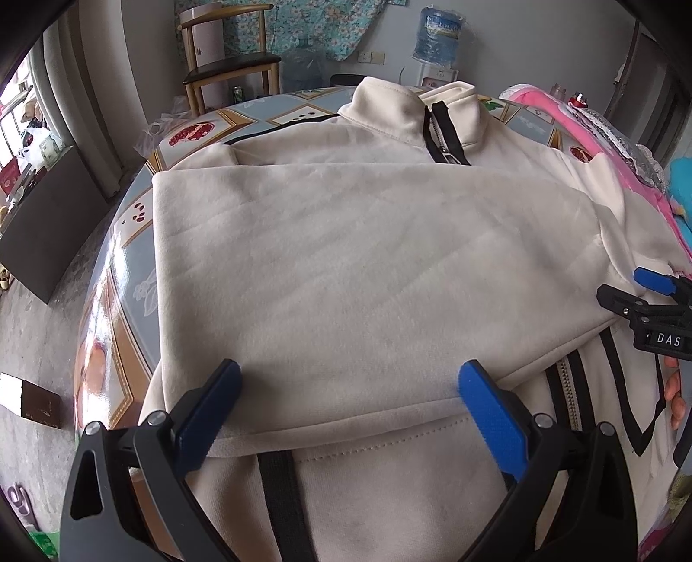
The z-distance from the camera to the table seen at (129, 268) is 6in.
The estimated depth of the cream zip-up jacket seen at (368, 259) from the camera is 5in.
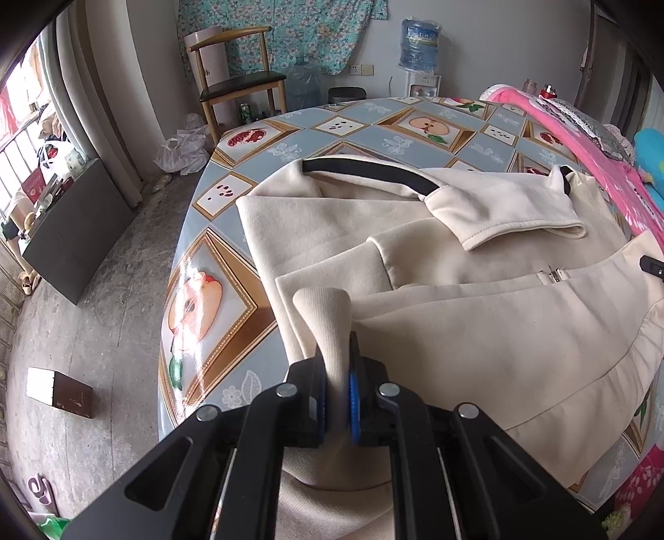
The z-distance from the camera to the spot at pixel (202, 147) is 45in.
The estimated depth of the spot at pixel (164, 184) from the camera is 44in.
